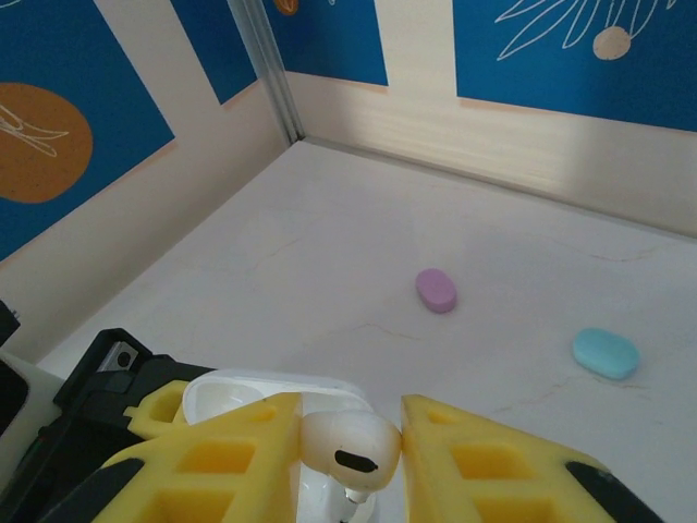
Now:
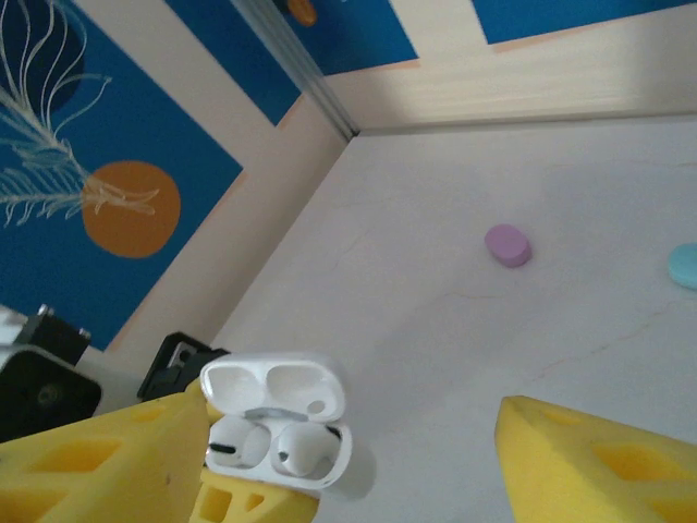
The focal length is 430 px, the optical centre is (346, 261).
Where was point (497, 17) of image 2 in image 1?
[473, 75]
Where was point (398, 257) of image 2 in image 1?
[323, 275]
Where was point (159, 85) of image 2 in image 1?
[102, 15]
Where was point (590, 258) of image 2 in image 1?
[508, 321]
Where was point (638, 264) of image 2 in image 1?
[548, 336]
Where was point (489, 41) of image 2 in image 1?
[458, 94]
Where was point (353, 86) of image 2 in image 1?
[312, 91]
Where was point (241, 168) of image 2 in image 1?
[172, 137]
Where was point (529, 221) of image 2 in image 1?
[458, 272]
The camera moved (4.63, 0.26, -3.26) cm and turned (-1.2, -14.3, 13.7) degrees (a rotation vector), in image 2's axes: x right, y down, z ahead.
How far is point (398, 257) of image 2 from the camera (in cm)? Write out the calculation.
In image 1: (323, 275)
Lens distortion: small
Corrected for the turn = (323, 275) rotated by (1.2, 14.3, -13.7) degrees = (433, 258)
Disparity in x = 433 - 398 = 35 px
Pixels from centre = 433 - 346 = 87 px
Depth = (focal length * move right - pixels from centre * move ahead) / disparity = (430 * 4.63 - 87 * (-3.26)) / 35 = (1990.9 - (-283.62)) / 35 = 2274.52 / 35 = 65.0 cm
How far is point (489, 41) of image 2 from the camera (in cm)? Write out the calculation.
In image 1: (458, 94)
Lens distortion: small
Corrected for the turn = (458, 94) rotated by (1.2, 14.3, -13.7) degrees = (533, 30)
Disparity in x = 533 - 489 = 44 px
Pixels from centre = 533 - 346 = 187 px
Depth = (focal length * move right - pixels from centre * move ahead) / disparity = (430 * 4.63 - 187 * (-3.26)) / 44 = (1990.9 - (-609.62)) / 44 = 2600.52 / 44 = 59.1 cm
